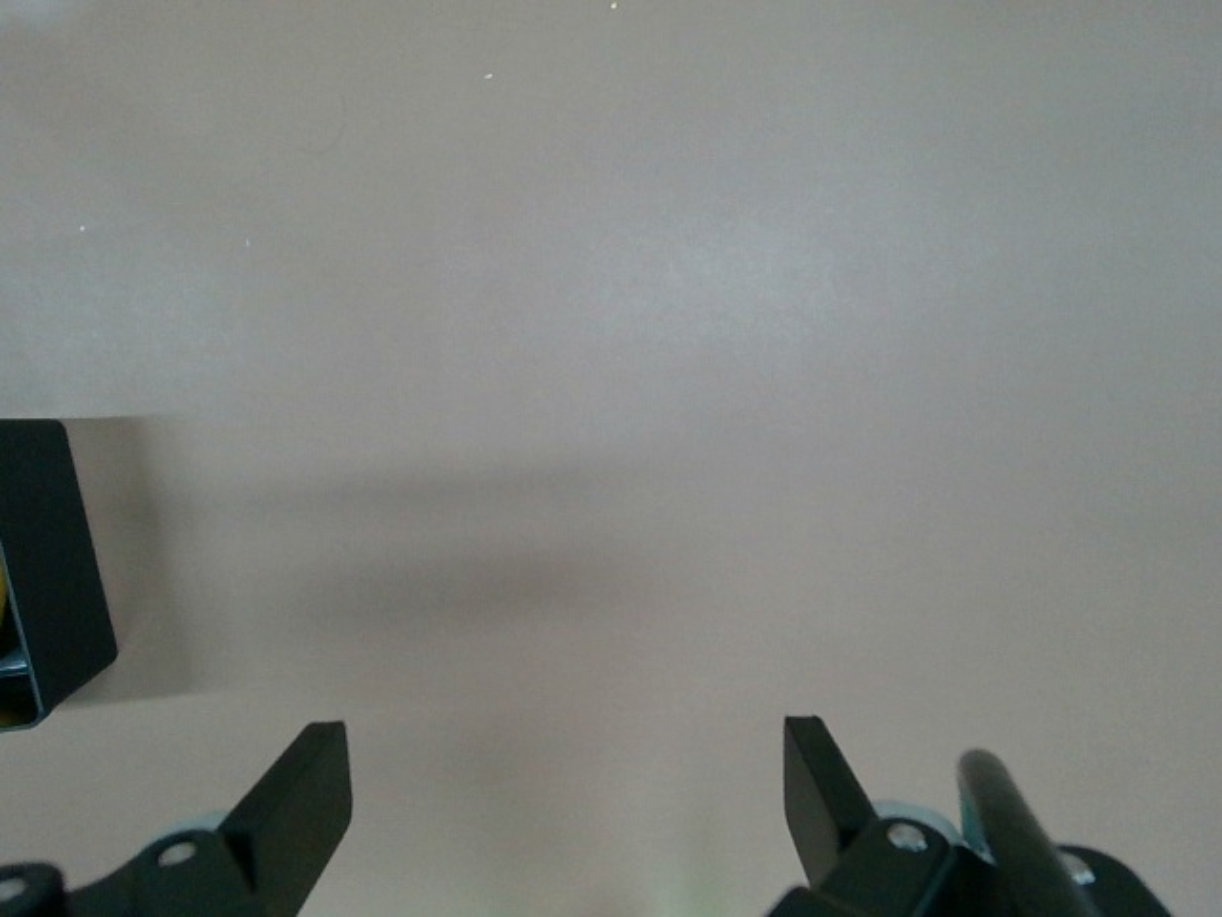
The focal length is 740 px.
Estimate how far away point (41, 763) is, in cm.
67.2
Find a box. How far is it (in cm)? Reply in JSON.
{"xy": [37, 574], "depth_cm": 56.3}
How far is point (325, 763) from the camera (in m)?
0.138
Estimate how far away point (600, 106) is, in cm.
57.9
